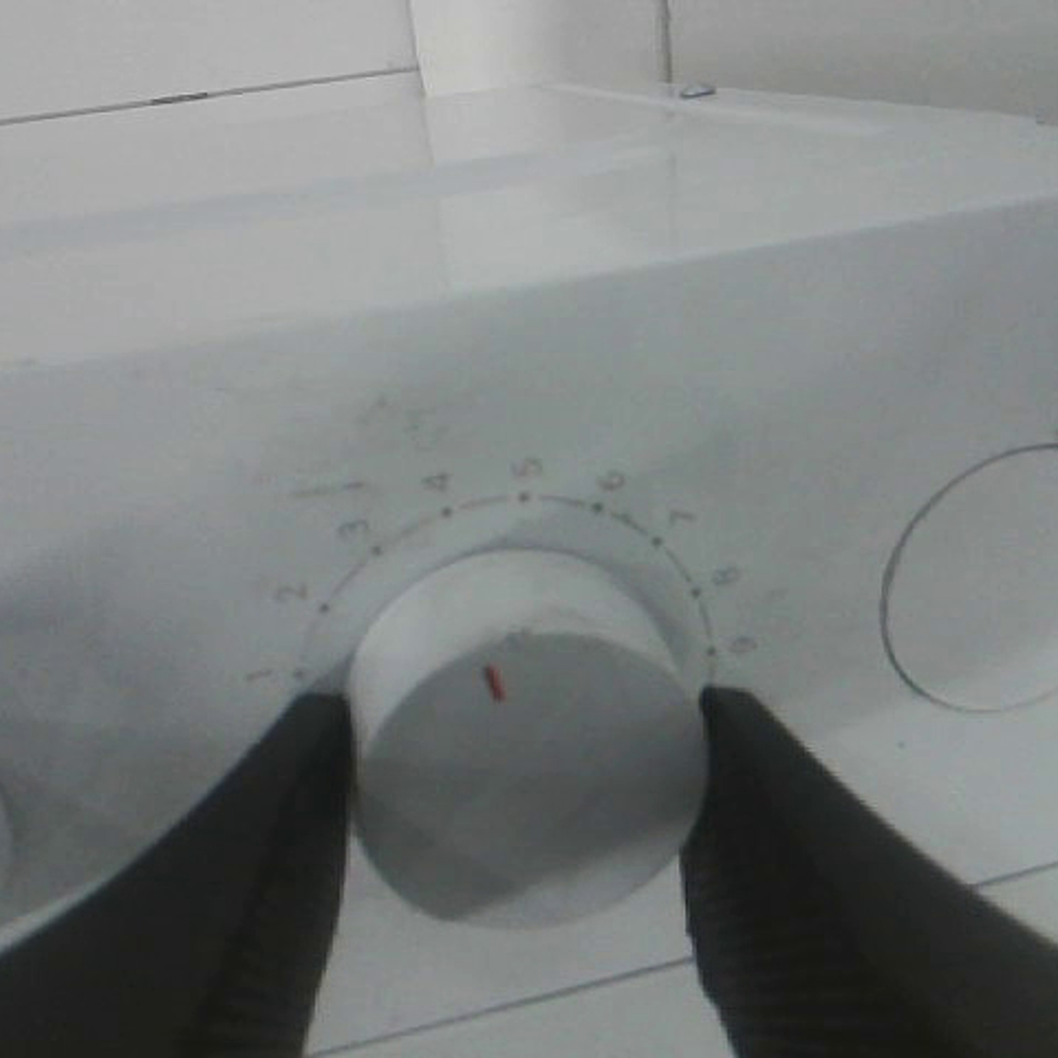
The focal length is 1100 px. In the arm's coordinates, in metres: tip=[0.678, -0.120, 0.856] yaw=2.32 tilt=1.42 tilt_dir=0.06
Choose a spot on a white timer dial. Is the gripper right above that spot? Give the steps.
White timer dial: at (521, 739)
Going straight down, the gripper lands at: (509, 771)
Offset right in the picture ≈ -0.002 m
Offset up in the picture ≈ 0.015 m
Picture right, in the arm's axes = (cos(yaw), sin(yaw)) = (cos(2.32), sin(2.32)) = (-0.681, 0.732)
Picture up, in the arm's axes = (-sin(yaw), cos(yaw)) = (-0.732, -0.681)
Move = offset right × picture right + offset up × picture up = -0.002 × (-0.681, 0.732) + 0.015 × (-0.732, -0.681) = (-0.010, -0.012) m
New position = tip + move = (0.678, -0.120) + (-0.010, -0.012) = (0.668, -0.132) m
Length of the move = √((-0.010)² + (-0.012)²) = 0.016 m
Lined up (within 0.02 m)? 0.016 < 0.02, so yes
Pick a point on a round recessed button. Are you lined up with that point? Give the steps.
Round recessed button: at (1017, 578)
Going straight down, the gripper lands at: (509, 771)
Offset right in the picture ≈ -0.009 m, ignoring height (the point only appears right of the landing spot because of the viewpoint)
Offset up in the picture ≈ -0.004 m
Picture right, in the arm's axes = (cos(yaw), sin(yaw)) = (cos(2.32), sin(2.32)) = (-0.681, 0.732)
Picture up, in the arm's axes = (-sin(yaw), cos(yaw)) = (-0.732, -0.681)
Move = offset right × picture right + offset up × picture up = -0.009 × (-0.681, 0.732) + (-0.004) × (-0.732, -0.681) = (0.009, -0.004) m
New position = tip + move = (0.678, -0.120) + (0.009, -0.004) = (0.687, -0.124) m
Length of the move = √(0.009² + (-0.004)²) = 0.010 m
Lined up (within 0.02 m)? 0.010 < 0.02, so yes
